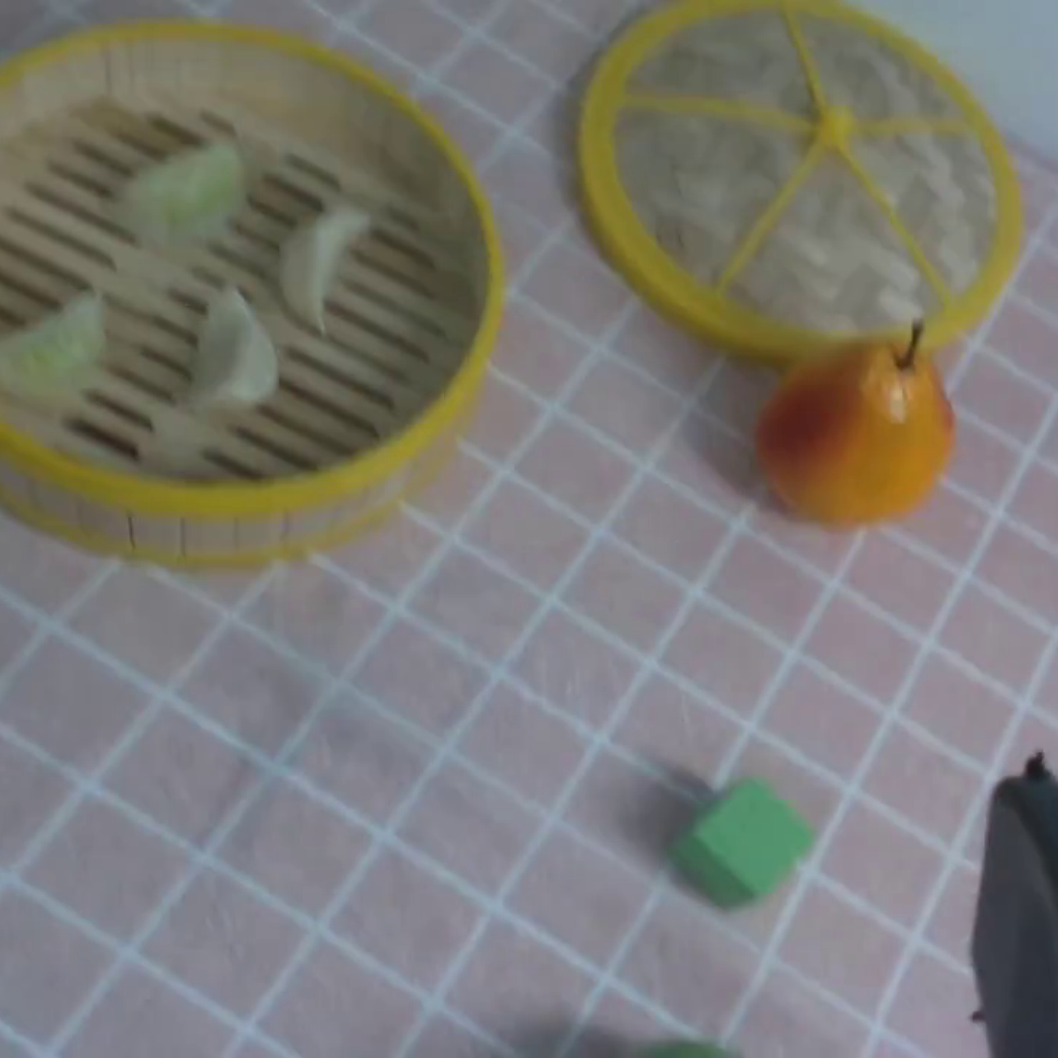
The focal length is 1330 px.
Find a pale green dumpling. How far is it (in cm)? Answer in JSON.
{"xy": [178, 203], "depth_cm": 51.9}
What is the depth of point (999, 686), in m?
0.558
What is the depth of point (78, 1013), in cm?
43.3
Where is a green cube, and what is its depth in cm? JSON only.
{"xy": [739, 850], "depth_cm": 46.9}
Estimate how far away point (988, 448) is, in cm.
60.7
